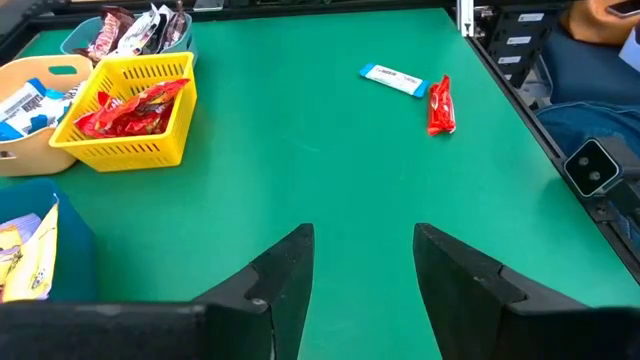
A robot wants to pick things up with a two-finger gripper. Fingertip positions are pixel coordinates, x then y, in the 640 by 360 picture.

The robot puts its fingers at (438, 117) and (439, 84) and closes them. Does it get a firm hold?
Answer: No

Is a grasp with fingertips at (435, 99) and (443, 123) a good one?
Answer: No

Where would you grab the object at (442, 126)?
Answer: [[421, 106], [458, 109]]

